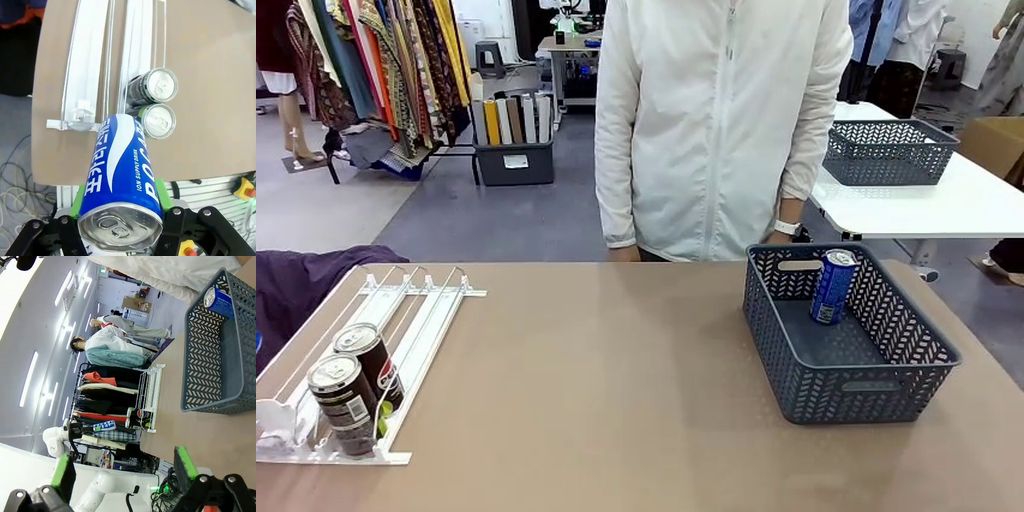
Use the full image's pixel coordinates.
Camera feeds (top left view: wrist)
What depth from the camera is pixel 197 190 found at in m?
0.665

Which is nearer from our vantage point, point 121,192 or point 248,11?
point 121,192

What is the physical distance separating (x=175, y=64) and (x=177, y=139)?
0.189 m

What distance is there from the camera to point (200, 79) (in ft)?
1.598

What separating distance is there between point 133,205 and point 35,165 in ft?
1.173

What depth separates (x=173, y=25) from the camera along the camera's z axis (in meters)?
0.458

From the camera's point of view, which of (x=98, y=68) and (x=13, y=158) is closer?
(x=98, y=68)

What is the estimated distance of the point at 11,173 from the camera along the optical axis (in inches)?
45.53

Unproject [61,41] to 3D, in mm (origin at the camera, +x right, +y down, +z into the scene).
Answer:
(-144, -193, 383)

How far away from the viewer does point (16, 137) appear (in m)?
1.168

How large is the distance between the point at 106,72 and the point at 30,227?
37.6 centimetres

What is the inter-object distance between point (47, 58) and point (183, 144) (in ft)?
1.258

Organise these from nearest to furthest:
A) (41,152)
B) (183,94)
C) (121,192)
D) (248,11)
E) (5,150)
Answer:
(121,192), (41,152), (183,94), (248,11), (5,150)

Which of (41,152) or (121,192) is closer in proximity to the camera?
(121,192)

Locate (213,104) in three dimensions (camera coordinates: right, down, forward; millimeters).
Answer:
(239, -66, 502)

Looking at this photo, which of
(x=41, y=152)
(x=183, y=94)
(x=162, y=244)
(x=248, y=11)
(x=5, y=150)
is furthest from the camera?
(x=5, y=150)

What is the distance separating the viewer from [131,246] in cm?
10.7

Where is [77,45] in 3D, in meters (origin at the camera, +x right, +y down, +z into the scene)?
(-0.109, -0.183, 0.390)

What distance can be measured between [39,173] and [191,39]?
513mm

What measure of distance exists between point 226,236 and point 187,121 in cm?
42.4

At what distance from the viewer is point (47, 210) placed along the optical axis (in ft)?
4.042

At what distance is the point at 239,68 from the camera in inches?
20.83

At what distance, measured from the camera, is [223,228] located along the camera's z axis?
8.1 centimetres
